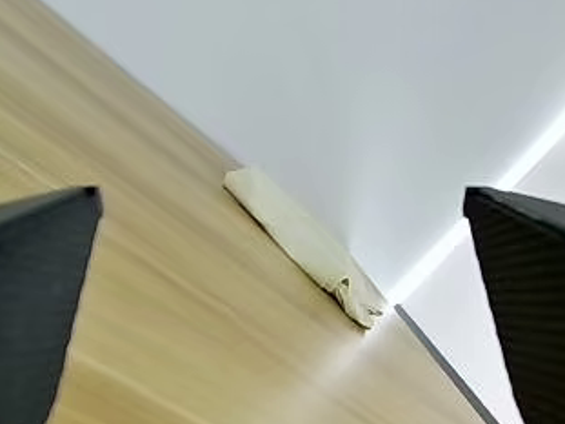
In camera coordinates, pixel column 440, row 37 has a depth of 75.6 centimetres.
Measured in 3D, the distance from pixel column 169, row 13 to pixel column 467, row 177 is 53.7 centimetres.
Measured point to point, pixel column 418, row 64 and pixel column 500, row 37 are 13.1 centimetres apart.
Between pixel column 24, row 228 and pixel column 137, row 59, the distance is 58.3 centimetres.
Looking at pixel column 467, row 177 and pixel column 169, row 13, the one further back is pixel column 467, row 177.
